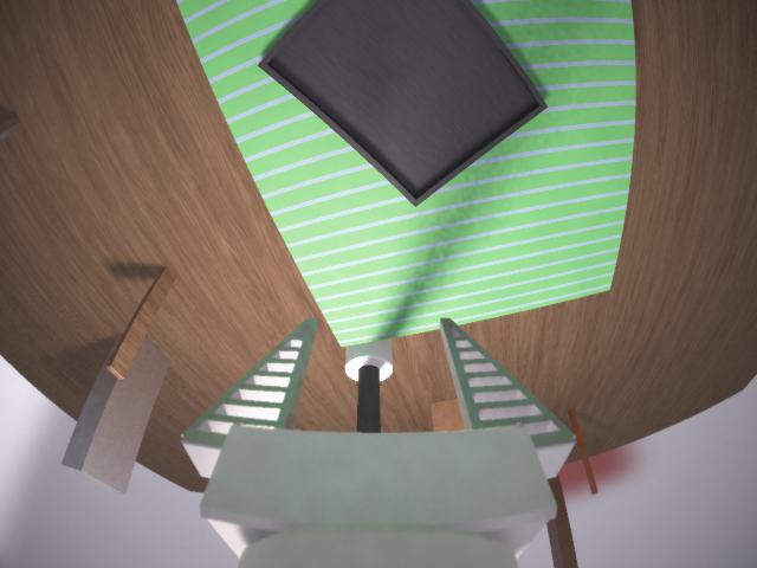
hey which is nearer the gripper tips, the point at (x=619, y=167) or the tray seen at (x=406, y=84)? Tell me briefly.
Closer one's the tray seen at (x=406, y=84).
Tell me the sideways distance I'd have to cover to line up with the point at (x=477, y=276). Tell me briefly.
For the point at (x=477, y=276): 150 millimetres to the right.
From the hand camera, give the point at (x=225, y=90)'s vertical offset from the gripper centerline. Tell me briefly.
Target offset 139 millimetres up.
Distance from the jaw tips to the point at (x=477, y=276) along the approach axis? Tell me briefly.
Still 343 millimetres.
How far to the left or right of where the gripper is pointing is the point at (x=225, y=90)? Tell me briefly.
175 millimetres to the left.
